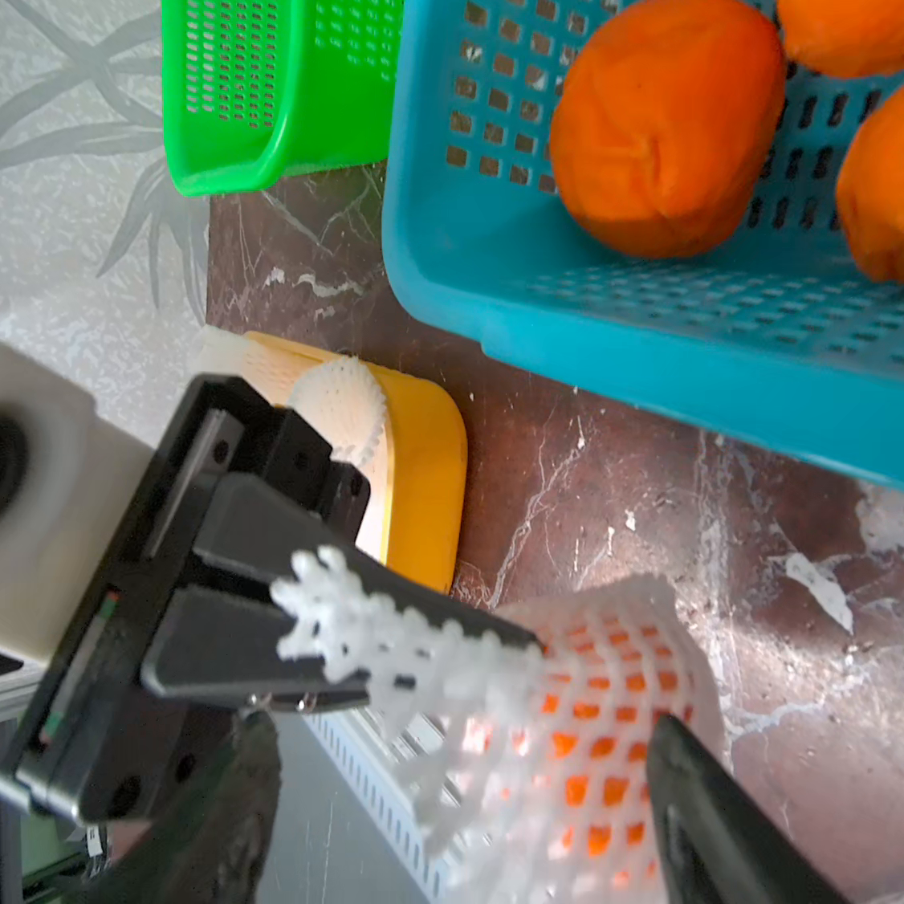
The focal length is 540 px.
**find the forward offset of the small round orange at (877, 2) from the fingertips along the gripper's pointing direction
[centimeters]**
About 9.7 centimeters

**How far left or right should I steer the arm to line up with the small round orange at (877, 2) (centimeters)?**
Right: 10.1 centimeters

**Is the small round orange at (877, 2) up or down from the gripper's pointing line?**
Up

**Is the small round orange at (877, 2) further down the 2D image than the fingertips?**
No

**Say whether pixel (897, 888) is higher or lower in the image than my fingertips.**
Lower

